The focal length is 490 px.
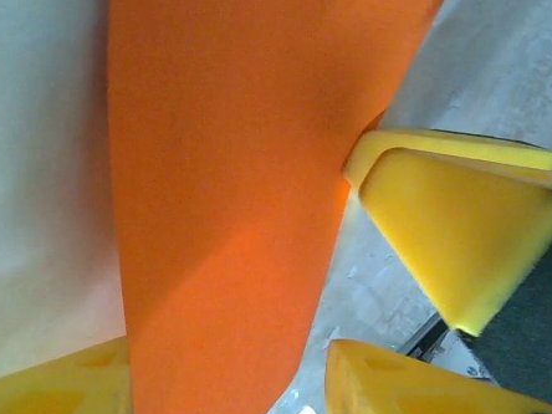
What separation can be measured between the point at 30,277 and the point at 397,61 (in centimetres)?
10.9

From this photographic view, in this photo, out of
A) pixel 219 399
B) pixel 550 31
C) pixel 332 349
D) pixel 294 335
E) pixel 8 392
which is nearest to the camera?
pixel 8 392

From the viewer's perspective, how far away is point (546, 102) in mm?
363

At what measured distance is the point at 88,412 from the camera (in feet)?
0.21

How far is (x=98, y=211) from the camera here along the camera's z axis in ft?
0.26

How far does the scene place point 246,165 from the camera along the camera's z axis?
10.3cm

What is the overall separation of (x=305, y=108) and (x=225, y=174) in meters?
0.03

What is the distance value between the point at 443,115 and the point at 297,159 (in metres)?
0.10

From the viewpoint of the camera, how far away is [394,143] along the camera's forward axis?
0.464ft

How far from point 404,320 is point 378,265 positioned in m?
0.14

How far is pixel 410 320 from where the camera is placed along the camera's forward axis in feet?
1.22

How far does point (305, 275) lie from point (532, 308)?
0.08m

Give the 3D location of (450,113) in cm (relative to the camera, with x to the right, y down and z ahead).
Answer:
(7.0, -3.8, 20.1)

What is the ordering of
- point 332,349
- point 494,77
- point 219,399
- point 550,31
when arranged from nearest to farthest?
1. point 332,349
2. point 219,399
3. point 494,77
4. point 550,31

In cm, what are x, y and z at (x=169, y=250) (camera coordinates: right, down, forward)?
(-2.1, 0.9, 9.6)

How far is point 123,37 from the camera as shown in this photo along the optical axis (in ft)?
0.21

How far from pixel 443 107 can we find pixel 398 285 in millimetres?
121

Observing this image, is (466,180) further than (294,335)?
No

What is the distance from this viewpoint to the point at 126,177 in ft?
0.26

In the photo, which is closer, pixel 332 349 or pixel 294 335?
pixel 332 349

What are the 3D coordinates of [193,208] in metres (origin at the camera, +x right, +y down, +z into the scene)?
(-0.016, 0.000, 0.095)

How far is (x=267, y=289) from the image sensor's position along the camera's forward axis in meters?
0.14

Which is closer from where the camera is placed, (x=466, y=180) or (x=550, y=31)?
(x=466, y=180)
